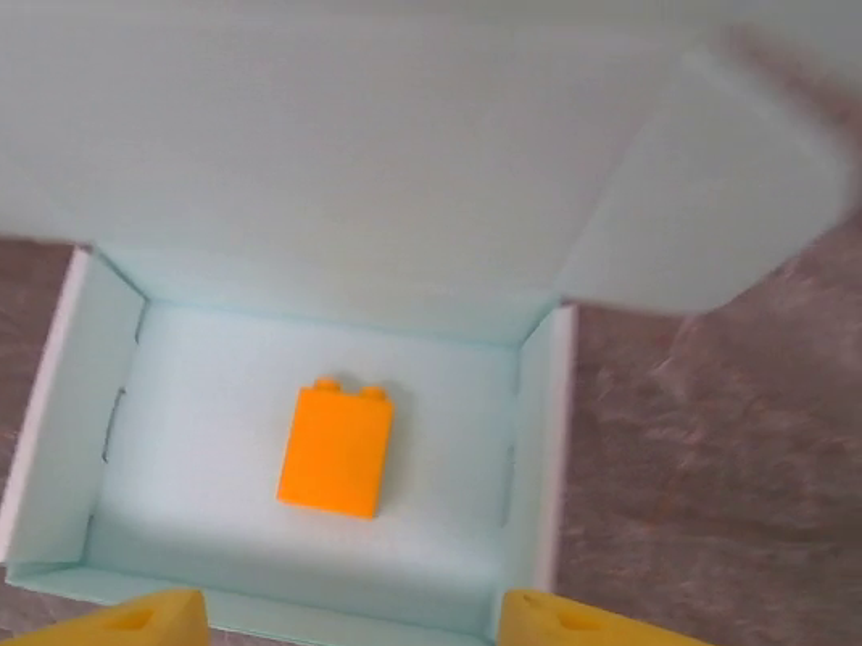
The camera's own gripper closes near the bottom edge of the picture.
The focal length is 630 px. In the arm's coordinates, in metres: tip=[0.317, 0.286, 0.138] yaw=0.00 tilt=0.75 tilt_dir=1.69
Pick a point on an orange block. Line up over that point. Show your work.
Orange block: pixel (340, 430)
Going straight down, the gripper lands at: (393, 592)
Offset right in the picture ≈ -0.016 m
Offset up in the picture ≈ 0.051 m
Picture right, in the arm's axes = (cos(yaw), sin(yaw)) = (cos(0.00), sin(0.00)) = (1.000, 0.000)
Picture up, in the arm's axes = (-sin(yaw), cos(yaw)) = (0.000, 1.000)
Move = offset right * picture right + offset up * picture up = -0.016 * (1.000, 0.000) + 0.051 * (0.000, 1.000) = (-0.016, 0.051) m
Goal = tip + move = (0.317, 0.286) + (-0.016, 0.051) = (0.301, 0.337) m
Distance to move = sqrt((-0.016)^2 + 0.051^2) = 0.053 m
Already lined up (within 0.02 m)? 0.053 >= 0.02, so no
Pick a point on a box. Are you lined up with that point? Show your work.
Box: pixel (358, 192)
Going straight down, the gripper lands at: (393, 592)
Offset right in the picture ≈ -0.002 m
Offset up in the picture ≈ 0.086 m
Picture right, in the arm's axes = (cos(yaw), sin(yaw)) = (cos(0.00), sin(0.00)) = (1.000, 0.000)
Picture up, in the arm's axes = (-sin(yaw), cos(yaw)) = (0.000, 1.000)
Move = offset right * picture right + offset up * picture up = -0.002 * (1.000, 0.000) + 0.086 * (0.000, 1.000) = (-0.002, 0.086) m
Goal = tip + move = (0.317, 0.286) + (-0.002, 0.086) = (0.315, 0.372) m
Distance to move = sqrt((-0.002)^2 + 0.086^2) = 0.086 m
Lined up (within 0.02 m)? 0.086 >= 0.02, so no
